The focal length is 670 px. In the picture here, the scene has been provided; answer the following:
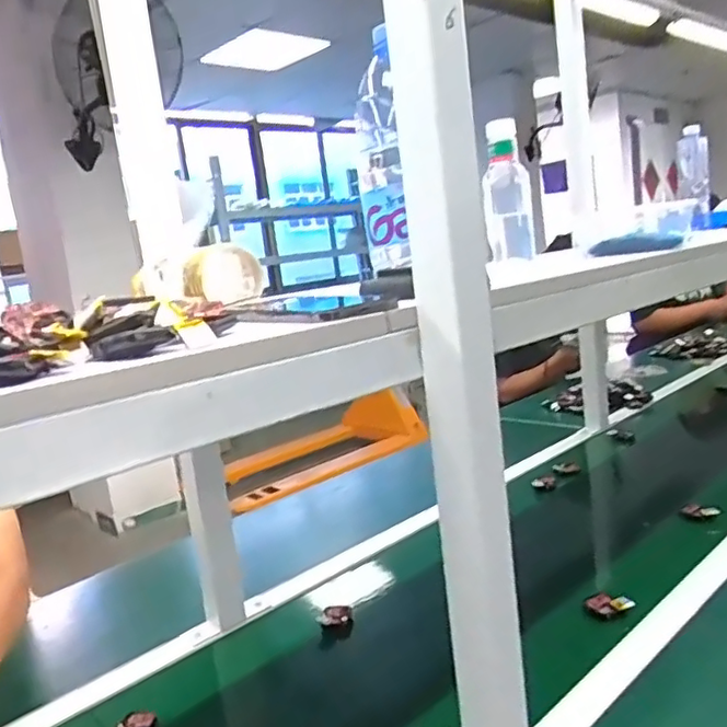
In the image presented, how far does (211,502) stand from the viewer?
82.5cm

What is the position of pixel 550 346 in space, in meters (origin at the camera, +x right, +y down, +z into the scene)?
(0.507, -0.046, 1.824)

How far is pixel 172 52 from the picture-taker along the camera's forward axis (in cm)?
258.4

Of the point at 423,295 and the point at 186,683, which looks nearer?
the point at 423,295

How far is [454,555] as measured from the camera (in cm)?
52.7

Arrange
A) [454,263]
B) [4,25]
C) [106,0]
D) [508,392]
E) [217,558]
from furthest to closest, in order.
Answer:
[4,25] → [508,392] → [217,558] → [106,0] → [454,263]

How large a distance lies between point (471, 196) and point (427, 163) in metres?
0.04

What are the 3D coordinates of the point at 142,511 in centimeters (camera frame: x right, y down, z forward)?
(-87.5, 58.8, 266.2)

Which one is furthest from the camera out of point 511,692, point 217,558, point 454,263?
point 217,558

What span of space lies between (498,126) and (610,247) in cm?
23.3

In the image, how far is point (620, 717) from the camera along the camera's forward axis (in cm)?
58.3

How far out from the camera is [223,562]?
2.724 ft

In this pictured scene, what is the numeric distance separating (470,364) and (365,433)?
2.36 m

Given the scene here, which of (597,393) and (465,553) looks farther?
(597,393)

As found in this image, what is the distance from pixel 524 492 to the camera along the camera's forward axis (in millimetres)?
1201

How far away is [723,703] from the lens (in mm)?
600

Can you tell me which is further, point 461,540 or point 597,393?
point 597,393

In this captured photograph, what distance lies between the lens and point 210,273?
2.061 feet

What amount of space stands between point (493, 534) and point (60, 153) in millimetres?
2365

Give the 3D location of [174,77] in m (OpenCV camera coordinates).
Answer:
(-0.721, -1.093, 2.565)

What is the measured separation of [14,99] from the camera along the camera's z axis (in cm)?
243.7

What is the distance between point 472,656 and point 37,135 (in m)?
2.51

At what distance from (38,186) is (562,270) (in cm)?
228.1
